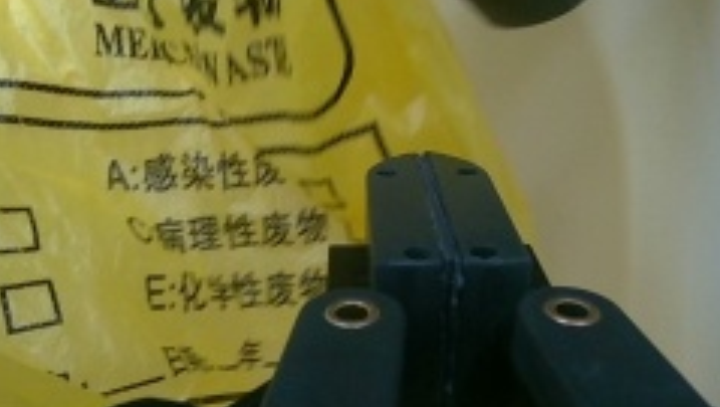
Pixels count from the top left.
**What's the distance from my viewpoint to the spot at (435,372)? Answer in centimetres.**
I'd estimate 8.8 cm.

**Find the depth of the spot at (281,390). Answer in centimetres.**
6.4 cm, roughly.

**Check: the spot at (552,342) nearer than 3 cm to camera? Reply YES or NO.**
NO

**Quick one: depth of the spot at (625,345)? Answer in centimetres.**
7.0 cm, roughly.

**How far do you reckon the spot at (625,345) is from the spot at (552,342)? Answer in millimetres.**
It comes to 8 mm.

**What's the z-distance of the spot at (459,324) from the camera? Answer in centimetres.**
It's roughly 8.6 cm from the lens.

